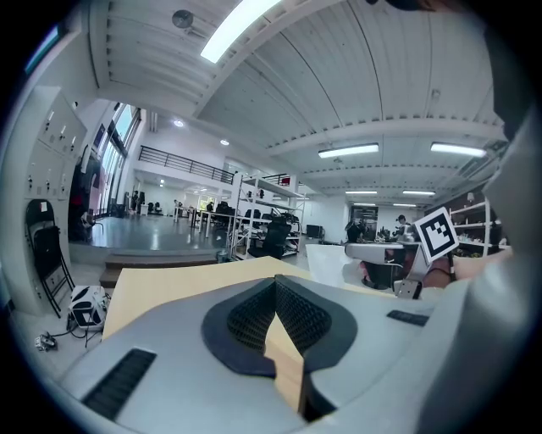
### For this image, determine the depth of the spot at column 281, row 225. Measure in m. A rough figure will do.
2.4 metres.

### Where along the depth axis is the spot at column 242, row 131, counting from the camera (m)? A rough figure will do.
2.4 metres.

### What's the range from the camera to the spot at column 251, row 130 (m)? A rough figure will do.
2.3 metres.

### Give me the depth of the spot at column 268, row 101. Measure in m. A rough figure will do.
1.5 metres.

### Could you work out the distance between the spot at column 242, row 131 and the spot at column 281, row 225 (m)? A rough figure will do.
2.1 metres.

